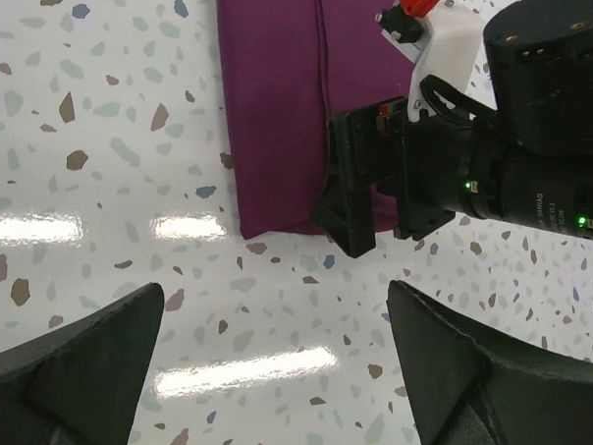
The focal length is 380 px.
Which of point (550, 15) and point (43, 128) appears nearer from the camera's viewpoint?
point (550, 15)

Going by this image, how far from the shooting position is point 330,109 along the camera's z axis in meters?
0.380

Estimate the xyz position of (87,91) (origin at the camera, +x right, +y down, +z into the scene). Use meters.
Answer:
(-0.181, -0.113, 0.328)

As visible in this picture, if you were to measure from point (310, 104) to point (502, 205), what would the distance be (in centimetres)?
22.0

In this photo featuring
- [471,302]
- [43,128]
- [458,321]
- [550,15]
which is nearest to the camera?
[458,321]

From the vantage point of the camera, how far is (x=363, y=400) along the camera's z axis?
40.0 centimetres

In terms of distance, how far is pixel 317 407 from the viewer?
0.378m

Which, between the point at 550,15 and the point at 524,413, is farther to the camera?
the point at 550,15

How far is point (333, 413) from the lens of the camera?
38.4cm

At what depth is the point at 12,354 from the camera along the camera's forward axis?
0.083m

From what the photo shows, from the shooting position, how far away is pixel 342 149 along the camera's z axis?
0.242 m

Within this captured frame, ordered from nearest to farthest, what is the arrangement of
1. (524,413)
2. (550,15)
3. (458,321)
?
(524,413)
(458,321)
(550,15)

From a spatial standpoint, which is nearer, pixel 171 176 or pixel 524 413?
pixel 524 413

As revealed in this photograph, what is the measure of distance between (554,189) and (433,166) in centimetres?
7.0

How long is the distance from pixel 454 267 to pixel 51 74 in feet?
1.530

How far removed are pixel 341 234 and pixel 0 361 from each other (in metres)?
0.234

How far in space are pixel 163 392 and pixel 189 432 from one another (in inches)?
1.69

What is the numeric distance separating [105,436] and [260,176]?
28.0 centimetres

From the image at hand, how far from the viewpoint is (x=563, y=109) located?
15.7 centimetres

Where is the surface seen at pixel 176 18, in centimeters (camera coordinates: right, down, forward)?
(-11.7, -19.8, 36.8)

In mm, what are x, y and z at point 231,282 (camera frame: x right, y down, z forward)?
(-61, 56, 359)

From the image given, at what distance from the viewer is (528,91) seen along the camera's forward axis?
0.160 m

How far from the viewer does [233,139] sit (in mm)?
360
